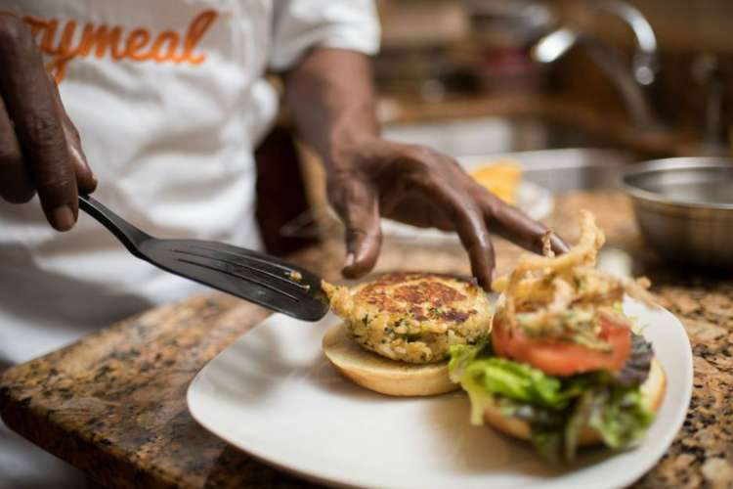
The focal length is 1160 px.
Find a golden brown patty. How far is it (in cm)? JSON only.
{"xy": [413, 315], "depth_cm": 70.7}
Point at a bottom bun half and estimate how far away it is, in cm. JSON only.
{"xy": [383, 369], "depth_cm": 69.9}
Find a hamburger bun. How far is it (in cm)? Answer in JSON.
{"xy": [587, 432], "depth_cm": 60.3}
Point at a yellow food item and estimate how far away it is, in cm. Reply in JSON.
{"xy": [500, 179], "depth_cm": 103.0}
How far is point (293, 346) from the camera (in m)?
0.755
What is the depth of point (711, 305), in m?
0.809
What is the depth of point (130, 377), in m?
0.751
